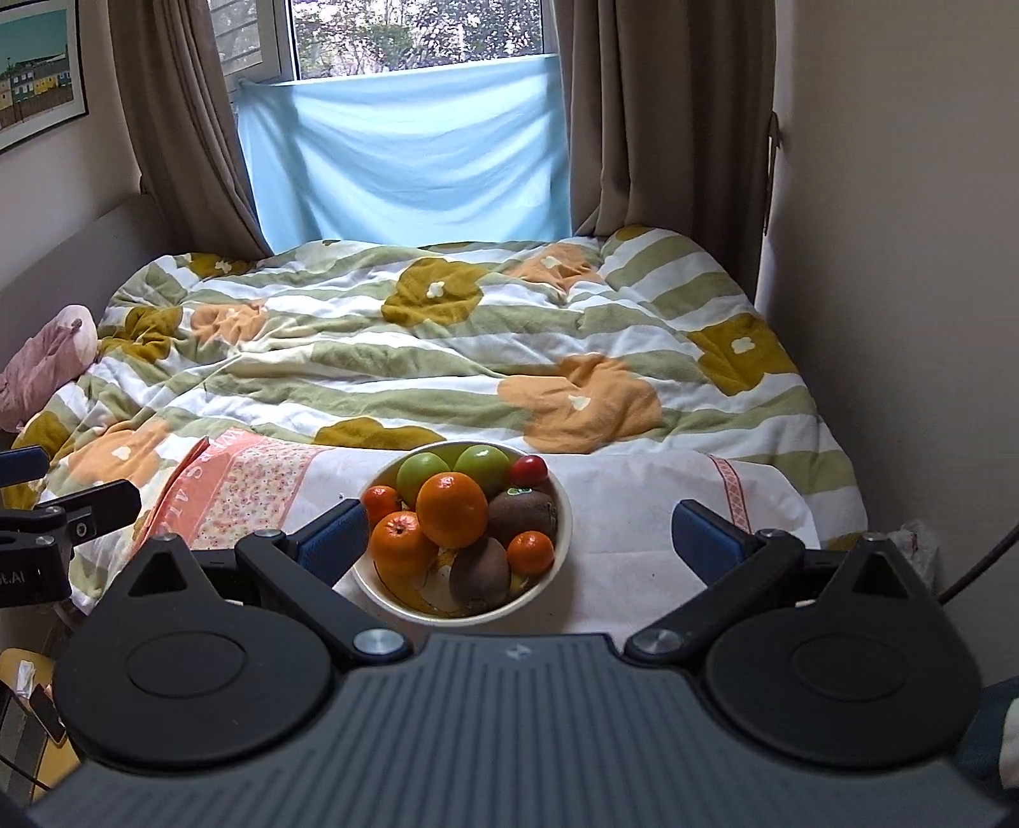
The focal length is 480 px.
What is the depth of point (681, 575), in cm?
37.6
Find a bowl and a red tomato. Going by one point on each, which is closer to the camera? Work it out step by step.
Bowl: at (451, 449), depth ≈ 47.2 cm
Red tomato: at (528, 472), depth ≈ 41.9 cm
Depths: 41.9 < 47.2
Closer to the camera: red tomato
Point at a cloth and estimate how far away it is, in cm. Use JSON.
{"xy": [670, 87], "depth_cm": 101.3}
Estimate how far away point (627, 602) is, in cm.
36.2
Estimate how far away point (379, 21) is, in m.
1.159
